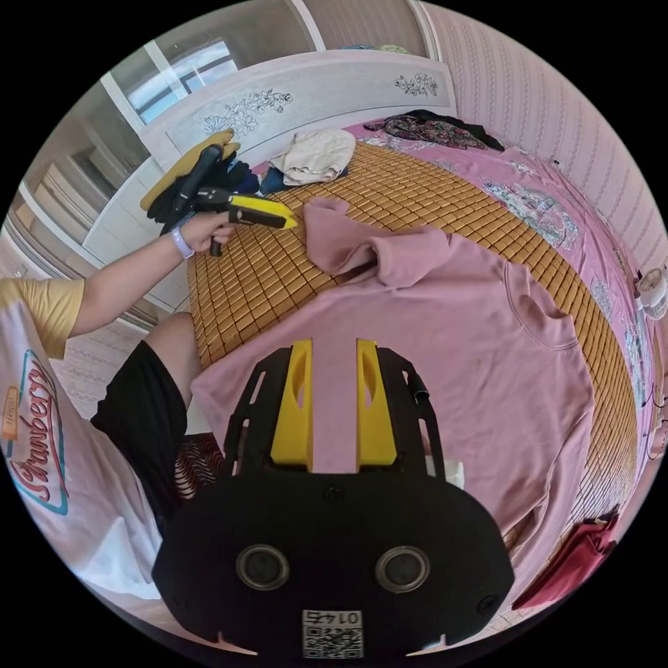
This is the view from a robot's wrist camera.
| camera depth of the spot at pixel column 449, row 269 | 28.4cm |
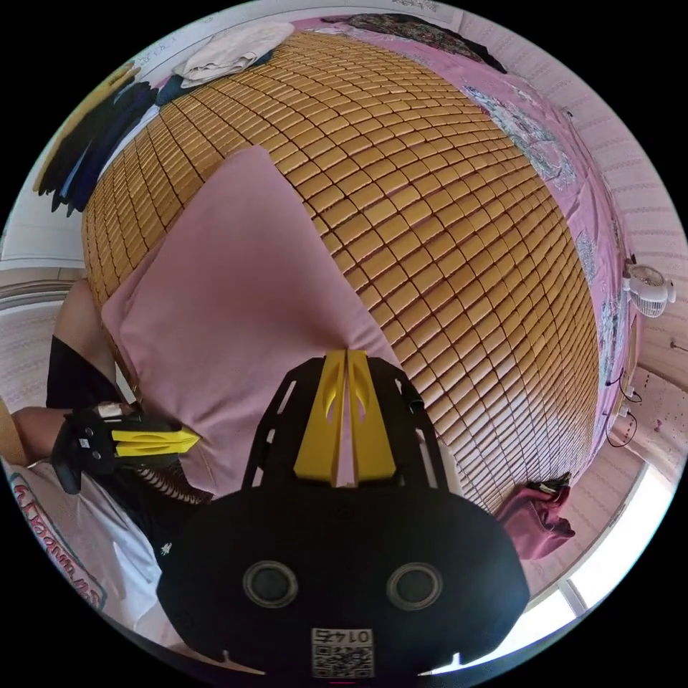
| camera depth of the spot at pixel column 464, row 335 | 21.3cm |
